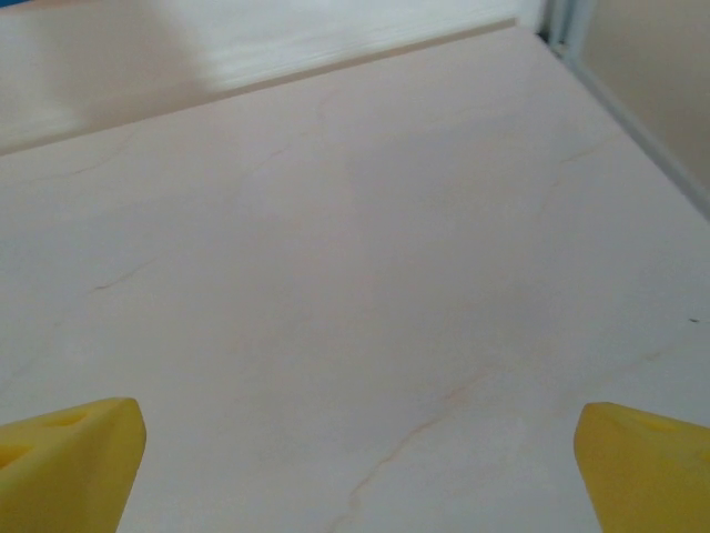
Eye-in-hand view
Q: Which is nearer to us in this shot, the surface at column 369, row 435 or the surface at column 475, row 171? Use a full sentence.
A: Between the surface at column 369, row 435 and the surface at column 475, row 171, the one that comes first in depth is the surface at column 369, row 435.
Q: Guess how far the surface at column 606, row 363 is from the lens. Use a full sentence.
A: Along the camera's viewing axis, the surface at column 606, row 363 is 251 millimetres out.
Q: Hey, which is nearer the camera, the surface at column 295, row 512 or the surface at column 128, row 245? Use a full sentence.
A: Checking the surface at column 295, row 512 against the surface at column 128, row 245, the one with less depth is the surface at column 295, row 512.
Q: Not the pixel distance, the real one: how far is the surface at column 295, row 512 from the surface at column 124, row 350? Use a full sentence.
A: The surface at column 124, row 350 lies at a distance from the surface at column 295, row 512 of about 169 millimetres.
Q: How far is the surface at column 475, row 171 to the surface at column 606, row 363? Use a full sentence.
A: Taking depth into account, the surface at column 475, row 171 and the surface at column 606, row 363 are 178 millimetres apart.
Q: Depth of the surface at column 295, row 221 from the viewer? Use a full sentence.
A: The scene depth at the surface at column 295, row 221 is 357 millimetres.
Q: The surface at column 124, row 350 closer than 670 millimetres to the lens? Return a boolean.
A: True
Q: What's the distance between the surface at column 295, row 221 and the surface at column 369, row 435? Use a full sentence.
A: The surface at column 295, row 221 and the surface at column 369, row 435 sit about 181 millimetres from each other.
